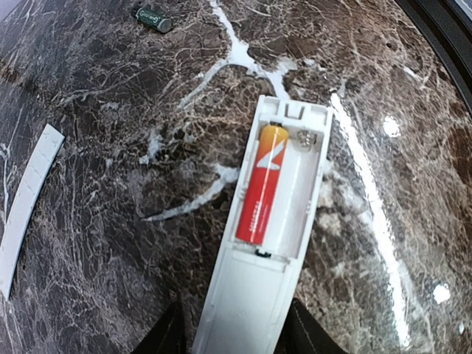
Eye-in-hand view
**hey, quick one: if someone slid the green battery at (150, 18) over to the red battery at (274, 136), would it be getting closer to the camera or farther from it?
[A] closer [B] farther**
[A] closer

**In terms of the image's left and right, which way does the green battery at (150, 18) go to reach the red battery at (274, 136)?
[A] left [B] right**
[B] right

**If the robot picked up the green battery at (150, 18), which way would it have to carry it in the image to reach the red battery at (274, 136), down or up?
[A] down [B] up**
[A] down

